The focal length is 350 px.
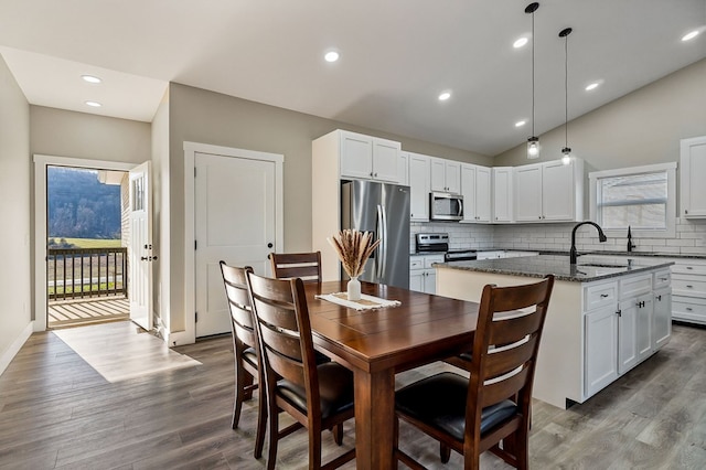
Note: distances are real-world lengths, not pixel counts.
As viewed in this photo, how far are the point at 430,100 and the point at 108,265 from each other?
6.10 metres

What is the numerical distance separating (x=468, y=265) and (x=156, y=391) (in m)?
2.52

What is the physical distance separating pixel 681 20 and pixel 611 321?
359 cm

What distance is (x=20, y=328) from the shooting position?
138 inches

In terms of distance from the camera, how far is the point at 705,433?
6.60 ft

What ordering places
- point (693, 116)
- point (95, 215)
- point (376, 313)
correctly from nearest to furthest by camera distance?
point (376, 313), point (693, 116), point (95, 215)

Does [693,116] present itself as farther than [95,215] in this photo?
No

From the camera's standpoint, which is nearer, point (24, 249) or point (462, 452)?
point (462, 452)

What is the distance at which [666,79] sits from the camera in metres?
4.75

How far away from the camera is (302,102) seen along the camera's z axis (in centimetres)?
414

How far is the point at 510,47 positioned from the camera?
12.3 feet

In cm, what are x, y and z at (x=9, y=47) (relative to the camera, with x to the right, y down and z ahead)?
(-278, -151, 286)

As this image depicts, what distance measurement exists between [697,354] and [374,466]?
3.82 m

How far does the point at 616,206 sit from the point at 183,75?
5958 millimetres

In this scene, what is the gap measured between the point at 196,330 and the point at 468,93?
4.25 m

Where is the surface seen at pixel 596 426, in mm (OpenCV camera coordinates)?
(1436, 1130, 2084)

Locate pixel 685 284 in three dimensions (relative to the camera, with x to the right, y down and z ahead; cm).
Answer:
(402, 59, 427)

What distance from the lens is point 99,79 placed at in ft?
11.2

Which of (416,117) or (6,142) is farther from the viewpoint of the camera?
(416,117)

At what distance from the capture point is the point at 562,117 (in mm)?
5496

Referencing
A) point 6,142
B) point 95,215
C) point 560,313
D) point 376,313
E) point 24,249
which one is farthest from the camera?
point 95,215

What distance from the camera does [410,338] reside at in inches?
51.4

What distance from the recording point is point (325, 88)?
394 centimetres
